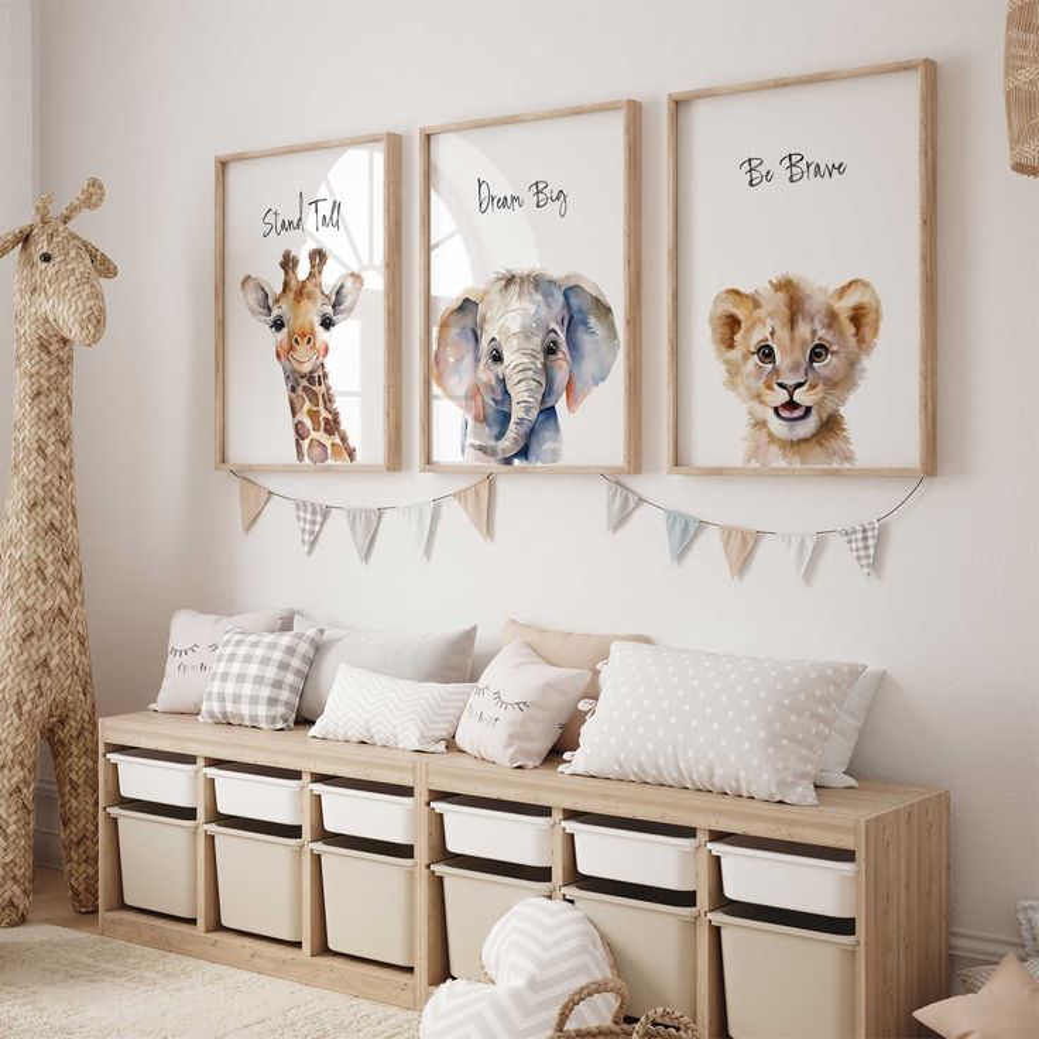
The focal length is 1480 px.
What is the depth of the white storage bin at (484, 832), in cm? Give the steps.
Edges: (431, 806), (552, 826)
Actual size ≈ 25.3 cm
Apparent size = √((552 - 431)² + (826 - 806)²) = 123 px
Depth = focal length × actual size / apparent size = 1480 × 25.3 / 123 = 304.4 cm
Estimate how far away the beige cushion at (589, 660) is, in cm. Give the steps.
Edges: (502, 640), (651, 640)
Actual size ≈ 32.5 cm
Apparent size = 651 - 502 = 149 px
Depth = focal length × actual size / apparent size = 1480 × 32.5 / 149 = 322.8 cm
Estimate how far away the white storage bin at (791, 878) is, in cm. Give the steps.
Edges: (711, 853), (857, 877)
Actual size ≈ 26.8 cm
Apparent size = √((857 - 711)² + (877 - 853)²) = 148 px
Depth = focal length × actual size / apparent size = 1480 × 26.8 / 148 = 268.0 cm
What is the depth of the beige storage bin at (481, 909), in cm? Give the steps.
Edges: (475, 859), (476, 980)
Actual size ≈ 25.1 cm
Apparent size = √((476 - 475)² + (980 - 859)²) = 121 px
Depth = focal length × actual size / apparent size = 1480 × 25.1 / 121 = 307.0 cm
